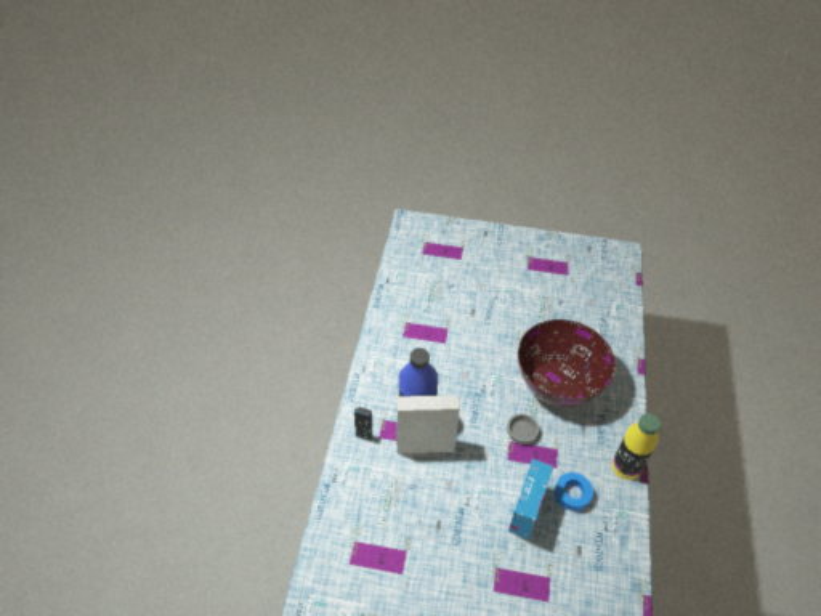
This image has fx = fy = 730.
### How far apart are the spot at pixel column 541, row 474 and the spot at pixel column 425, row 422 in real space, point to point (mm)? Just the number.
192

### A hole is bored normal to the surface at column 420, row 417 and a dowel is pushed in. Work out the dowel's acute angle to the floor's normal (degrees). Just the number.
89

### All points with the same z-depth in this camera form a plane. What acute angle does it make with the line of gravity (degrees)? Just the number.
51

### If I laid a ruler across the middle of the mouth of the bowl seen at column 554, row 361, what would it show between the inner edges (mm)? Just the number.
163

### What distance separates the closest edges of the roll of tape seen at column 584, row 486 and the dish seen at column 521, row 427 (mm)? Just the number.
76

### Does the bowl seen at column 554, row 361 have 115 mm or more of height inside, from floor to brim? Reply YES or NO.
NO

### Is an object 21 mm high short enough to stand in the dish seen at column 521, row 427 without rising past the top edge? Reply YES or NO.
NO

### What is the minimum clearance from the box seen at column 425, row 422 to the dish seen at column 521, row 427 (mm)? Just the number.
92

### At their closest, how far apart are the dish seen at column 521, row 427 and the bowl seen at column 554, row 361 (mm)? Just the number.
33

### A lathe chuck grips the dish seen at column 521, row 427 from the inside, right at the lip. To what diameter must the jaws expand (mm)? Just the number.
45

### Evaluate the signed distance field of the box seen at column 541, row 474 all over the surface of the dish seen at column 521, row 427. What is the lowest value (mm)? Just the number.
61

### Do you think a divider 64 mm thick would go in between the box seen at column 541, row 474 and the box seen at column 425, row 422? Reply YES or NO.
YES

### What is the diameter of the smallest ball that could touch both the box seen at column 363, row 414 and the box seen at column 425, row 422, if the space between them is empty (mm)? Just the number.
40

